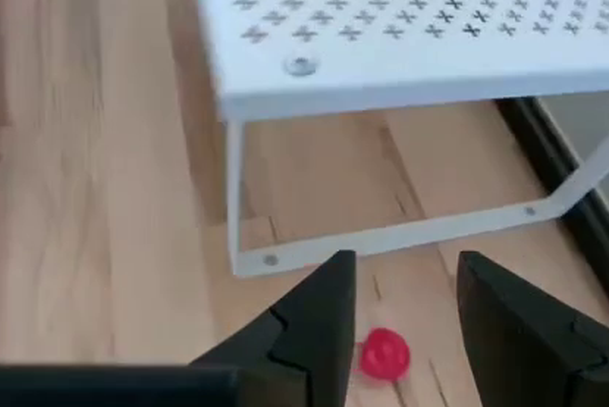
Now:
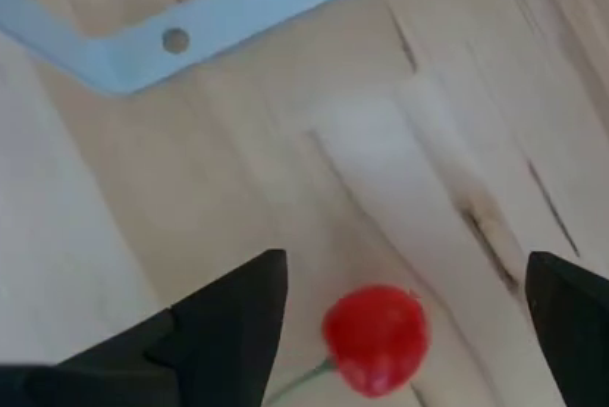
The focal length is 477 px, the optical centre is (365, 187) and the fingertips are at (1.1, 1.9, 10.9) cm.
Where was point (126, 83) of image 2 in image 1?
[243, 272]
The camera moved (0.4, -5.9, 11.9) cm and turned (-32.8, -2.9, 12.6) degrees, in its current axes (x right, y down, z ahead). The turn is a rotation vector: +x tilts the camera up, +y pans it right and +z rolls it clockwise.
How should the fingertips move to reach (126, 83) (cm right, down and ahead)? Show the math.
Same point in image 1: (243, 272)
Lens distortion: small
With the camera's turn undone = (243, 272) rotated by (32.8, 2.9, -12.6) degrees = (254, 15)
Parallax in x = 254 − 126 = 128 px
Pixels from centre = 254 − 365 = -111 px
Depth = (focal length × move right − pixels from centre × move ahead) ÷ parallax = (477 × 0.4 − (-111) × 11.9) ÷ 128 = (190.8 − (-1320.9)) ÷ 128 = 1511.7 ÷ 128 = 11.8 cm
Right of the camera = (x − centre x) × depth ÷ focal length = (126 − 365) × 11.8 ÷ 477 = -5.9 cm
Down from the camera = (y − centre y) × depth ÷ focal length = (83 − 187) × 11.8 ÷ 477 = -2.6 cm
From the fingertips = (right, down, depth) − fingertips = (-5.9, -2.6, 11.8) − (1.1, 1.9, 10.9) = (-7.0, -4.5, 0.9) cm
Would the fingertips close on that exact spot? no
